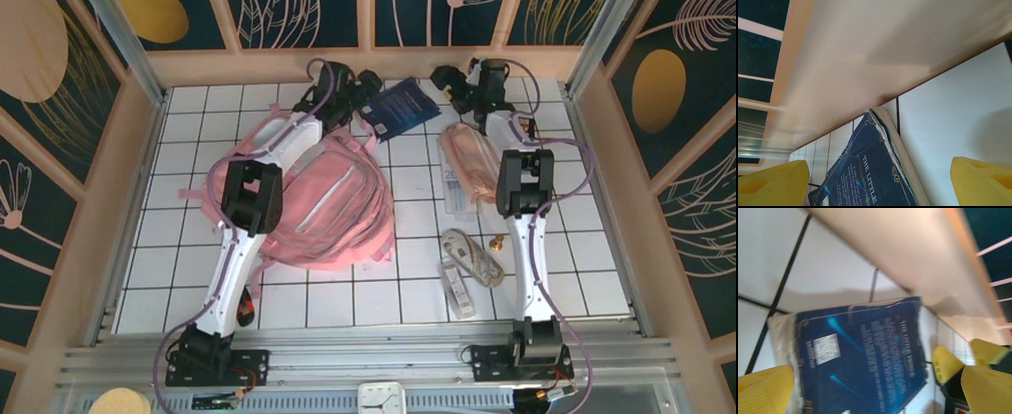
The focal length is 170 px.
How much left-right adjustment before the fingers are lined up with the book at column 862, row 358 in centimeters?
left 1.4 cm

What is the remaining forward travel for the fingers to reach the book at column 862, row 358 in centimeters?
6.6 cm

